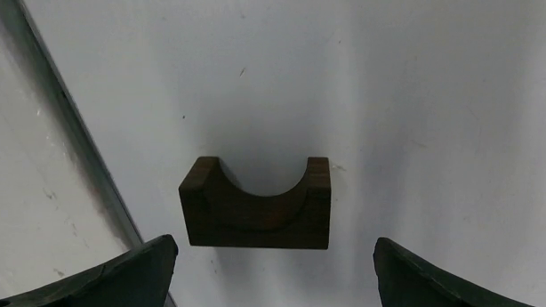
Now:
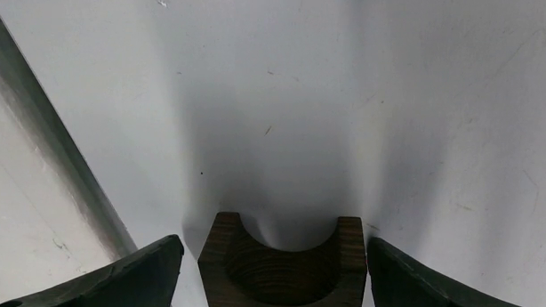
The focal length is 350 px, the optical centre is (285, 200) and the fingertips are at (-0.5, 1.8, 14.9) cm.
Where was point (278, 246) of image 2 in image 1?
[253, 191]
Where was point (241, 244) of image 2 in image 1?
[219, 183]
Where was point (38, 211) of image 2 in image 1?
[31, 159]
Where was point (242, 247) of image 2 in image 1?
[220, 186]
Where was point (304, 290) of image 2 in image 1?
[276, 218]
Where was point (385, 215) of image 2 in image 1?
[349, 154]
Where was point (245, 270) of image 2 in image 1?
[224, 204]
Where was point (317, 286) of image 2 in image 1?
[288, 214]
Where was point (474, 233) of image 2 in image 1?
[429, 170]
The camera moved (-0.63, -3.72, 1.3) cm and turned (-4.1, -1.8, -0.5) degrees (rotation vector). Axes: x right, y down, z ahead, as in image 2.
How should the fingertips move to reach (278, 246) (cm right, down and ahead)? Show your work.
In image 1: (253, 191)
Lens distortion: small
Without the rotation = (253, 191) rotated by (4.1, 1.8, 0.5) degrees = (264, 166)
Parallax in y = 166 - 246 = -80 px
Pixels from centre = 166 - 200 = -34 px
Depth = (focal length × move down - pixels from centre × move ahead) / parallax = (350 × (-3.72) - (-34) × 1.3) / (-80) = (-1302 - (-44.2)) / (-80) = -1257.8 / (-80) = 15.7 cm
Right of the camera = (x - centre x) × depth / focal length = (278 - 285) × 15.7 / 350 = -0.3 cm
Down from the camera = (y - centre y) × depth / focal length = (246 - 200) × 15.7 / 350 = 2.1 cm
Offset = (right, down, depth) - fingertips = (-0.3, 2.1, 15.7) - (-0.5, 1.8, 14.9) = (0.2, 0.3, 0.8) cm
Between the fingers? yes
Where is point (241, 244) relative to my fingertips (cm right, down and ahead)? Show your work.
In image 1: (219, 183)
Lens distortion: small
Without the rotation = (219, 183) rotated by (4.1, 1.8, 0.5) degrees = (230, 157)
Parallax in y = 157 - 244 = -87 px
Pixels from centre = 157 - 200 = -43 px
Depth = (focal length × move down - pixels from centre × move ahead) / parallax = (350 × (-3.72) - (-43) × 1.3) / (-87) = (-1302 - (-55.9)) / (-87) = -1246.1 / (-87) = 14.3 cm
Right of the camera = (x - centre x) × depth / focal length = (241 - 285) × 14.3 / 350 = -1.8 cm
Down from the camera = (y - centre y) × depth / focal length = (244 - 200) × 14.3 / 350 = 1.8 cm
Offset = (right, down, depth) - fingertips = (-1.8, 1.8, 14.3) - (-0.5, 1.8, 14.9) = (-1.3, 0.0, -0.6) cm
Between the fingers? yes
